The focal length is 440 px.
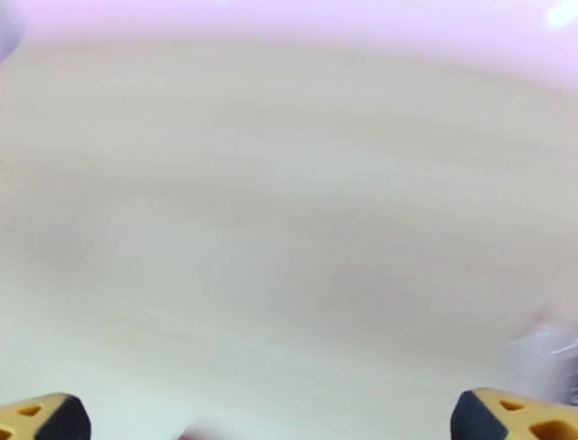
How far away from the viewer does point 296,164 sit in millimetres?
437

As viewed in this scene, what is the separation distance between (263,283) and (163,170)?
0.565ft

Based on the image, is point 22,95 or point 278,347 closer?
point 278,347

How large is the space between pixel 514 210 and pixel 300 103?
0.262 m

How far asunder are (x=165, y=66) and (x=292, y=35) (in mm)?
180

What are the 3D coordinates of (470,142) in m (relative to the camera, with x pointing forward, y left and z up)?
(0.436, -0.197, 0.082)

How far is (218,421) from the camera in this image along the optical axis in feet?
1.006

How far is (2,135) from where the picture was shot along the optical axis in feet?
1.708

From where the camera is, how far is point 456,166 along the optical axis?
420mm

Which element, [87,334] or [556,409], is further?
[87,334]

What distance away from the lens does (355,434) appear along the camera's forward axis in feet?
0.965

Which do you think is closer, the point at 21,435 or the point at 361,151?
the point at 21,435

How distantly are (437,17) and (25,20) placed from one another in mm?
716

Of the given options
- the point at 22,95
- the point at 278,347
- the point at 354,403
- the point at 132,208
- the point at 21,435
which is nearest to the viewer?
the point at 21,435

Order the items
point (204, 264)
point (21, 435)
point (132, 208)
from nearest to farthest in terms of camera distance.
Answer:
point (21, 435)
point (204, 264)
point (132, 208)

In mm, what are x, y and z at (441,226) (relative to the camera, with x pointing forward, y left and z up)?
(384, -140, -7)

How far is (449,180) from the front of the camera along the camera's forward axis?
16.20 inches

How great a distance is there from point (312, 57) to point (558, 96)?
0.337 meters

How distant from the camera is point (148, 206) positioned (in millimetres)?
425

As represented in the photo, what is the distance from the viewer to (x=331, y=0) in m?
0.507

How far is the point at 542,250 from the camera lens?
360 mm

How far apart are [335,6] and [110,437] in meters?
0.543

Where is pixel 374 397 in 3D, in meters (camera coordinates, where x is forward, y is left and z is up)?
(0.309, -0.066, -0.135)
